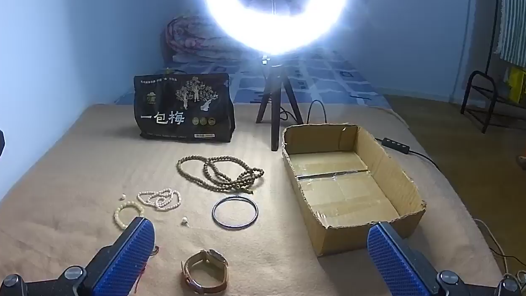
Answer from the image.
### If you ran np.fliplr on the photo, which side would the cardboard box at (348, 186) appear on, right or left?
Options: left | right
left

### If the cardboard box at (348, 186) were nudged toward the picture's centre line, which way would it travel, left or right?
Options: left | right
left

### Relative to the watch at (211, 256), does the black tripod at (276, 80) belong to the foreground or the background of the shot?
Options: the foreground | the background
the background

